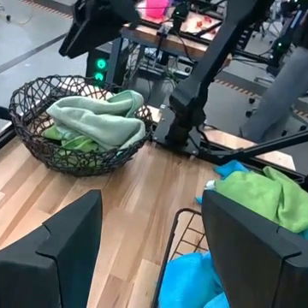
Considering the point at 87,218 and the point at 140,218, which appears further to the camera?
the point at 140,218

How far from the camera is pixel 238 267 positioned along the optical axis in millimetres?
80

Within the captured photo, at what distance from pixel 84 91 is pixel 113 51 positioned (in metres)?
1.263

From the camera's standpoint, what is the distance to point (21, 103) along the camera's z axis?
60.3 centimetres

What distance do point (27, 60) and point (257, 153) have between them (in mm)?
2784

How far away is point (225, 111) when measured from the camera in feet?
10.008

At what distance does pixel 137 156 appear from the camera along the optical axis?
70.4 centimetres

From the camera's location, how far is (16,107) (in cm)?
59.0

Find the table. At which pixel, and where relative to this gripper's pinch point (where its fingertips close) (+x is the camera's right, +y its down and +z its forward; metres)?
[150,248], offset (-0.008, 0.154, 0.399)

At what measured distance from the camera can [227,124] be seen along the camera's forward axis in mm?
2833

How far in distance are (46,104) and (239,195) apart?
508 millimetres

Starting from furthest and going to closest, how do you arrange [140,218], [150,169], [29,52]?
[29,52] > [150,169] > [140,218]

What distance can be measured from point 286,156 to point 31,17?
4096mm

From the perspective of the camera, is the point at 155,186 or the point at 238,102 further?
the point at 238,102

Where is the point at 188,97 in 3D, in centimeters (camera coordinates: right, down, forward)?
(8.0, -13.2, 66.3)

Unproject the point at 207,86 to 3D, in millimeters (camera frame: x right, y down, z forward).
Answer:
(125, -159, 670)

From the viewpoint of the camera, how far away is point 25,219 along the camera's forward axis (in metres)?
0.477

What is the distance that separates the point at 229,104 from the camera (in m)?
3.204
